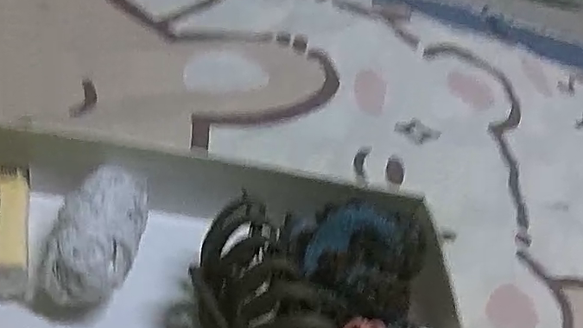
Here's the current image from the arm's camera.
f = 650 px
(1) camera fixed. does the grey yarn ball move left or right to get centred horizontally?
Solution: right
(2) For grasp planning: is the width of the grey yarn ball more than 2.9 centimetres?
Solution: yes
